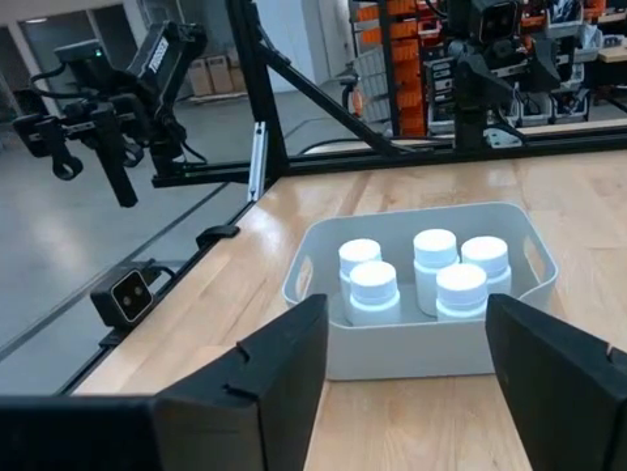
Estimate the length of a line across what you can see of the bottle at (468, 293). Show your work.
Actual size ≈ 3.5 cm
Opposite edges: (438, 293), (487, 293)
Apparent size = 487 − 438 = 49 px
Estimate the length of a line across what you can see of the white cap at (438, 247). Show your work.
Actual size ≈ 3.4 cm
Opposite edges: (414, 250), (455, 246)
Apparent size = √((455 − 414)² + (250 − 246)²) = 41 px
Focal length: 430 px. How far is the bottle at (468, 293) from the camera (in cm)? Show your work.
Distance = focal length × actual size ÷ apparent size = 430 × 3.5 ÷ 49 = 30.7 cm
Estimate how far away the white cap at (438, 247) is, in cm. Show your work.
Distance = focal length × actual size ÷ apparent size = 430 × 3.4 ÷ 41 = 35.7 cm
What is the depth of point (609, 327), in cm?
33.8
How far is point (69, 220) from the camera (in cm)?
336.1
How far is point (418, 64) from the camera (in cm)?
269.6
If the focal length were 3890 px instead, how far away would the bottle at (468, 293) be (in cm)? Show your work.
Distance = focal length × actual size ÷ apparent size = 3890 × 3.5 ÷ 49 = 277.9 cm
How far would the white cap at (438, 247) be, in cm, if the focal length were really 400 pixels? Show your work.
Distance = focal length × actual size ÷ apparent size = 400 × 3.4 ÷ 41 = 33.2 cm
